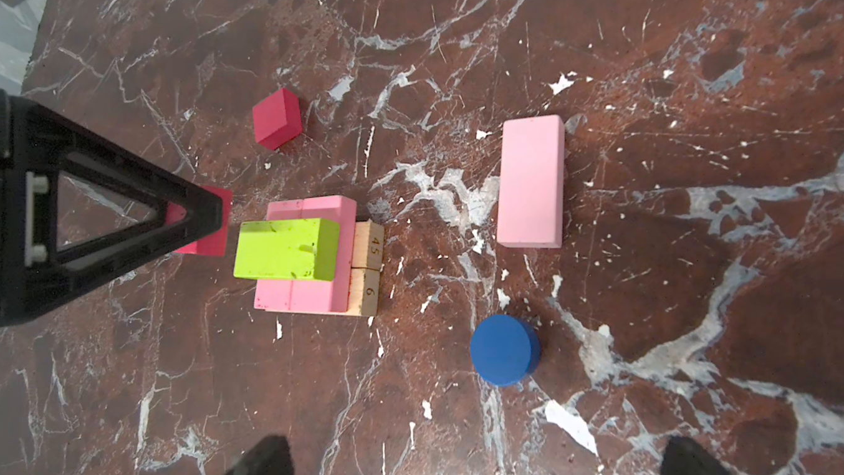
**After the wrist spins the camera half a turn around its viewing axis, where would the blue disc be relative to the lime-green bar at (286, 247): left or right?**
Left.

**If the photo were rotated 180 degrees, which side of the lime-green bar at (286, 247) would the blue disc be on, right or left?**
Left.

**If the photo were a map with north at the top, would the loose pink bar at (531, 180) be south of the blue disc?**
No.

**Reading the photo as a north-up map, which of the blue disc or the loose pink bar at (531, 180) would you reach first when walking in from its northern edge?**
The loose pink bar.

